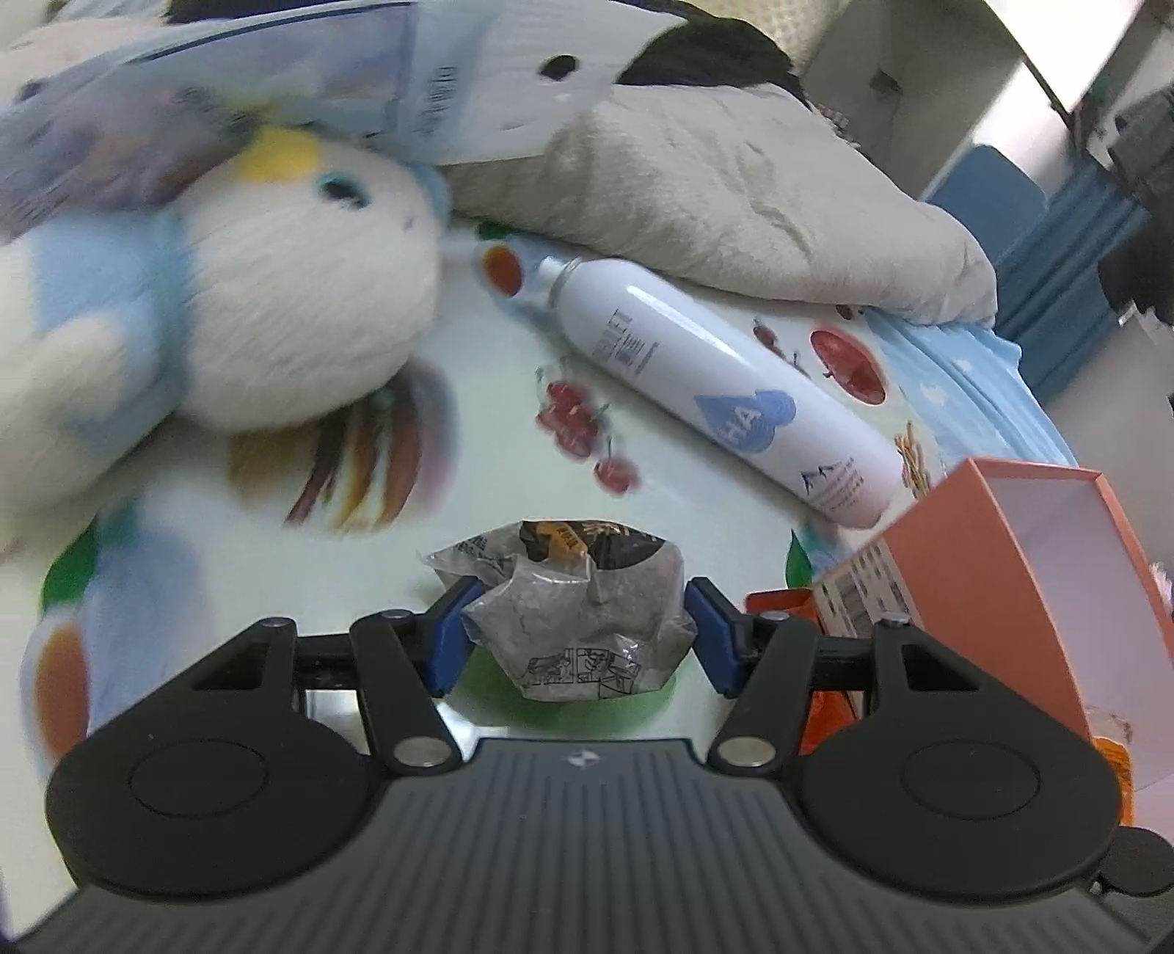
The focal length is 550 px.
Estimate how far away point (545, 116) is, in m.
0.229
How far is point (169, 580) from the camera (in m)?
0.153
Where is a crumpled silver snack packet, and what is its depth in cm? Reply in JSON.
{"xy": [573, 579], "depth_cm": 13.6}
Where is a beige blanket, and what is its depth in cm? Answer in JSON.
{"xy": [734, 183], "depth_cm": 42.2}
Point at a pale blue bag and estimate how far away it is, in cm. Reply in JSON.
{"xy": [366, 74], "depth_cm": 14.5}
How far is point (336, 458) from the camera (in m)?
0.211
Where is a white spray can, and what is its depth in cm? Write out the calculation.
Location: (720, 388)
Edge pixels: (683, 422), (742, 333)
Apparent span = sqrt((742 - 683)^2 + (422 - 333)^2) = 107 px
Real span ≈ 5.7 cm
Distance from the camera = focal length * real span / apparent span = 550 * 5.7 / 107 = 29.3 cm
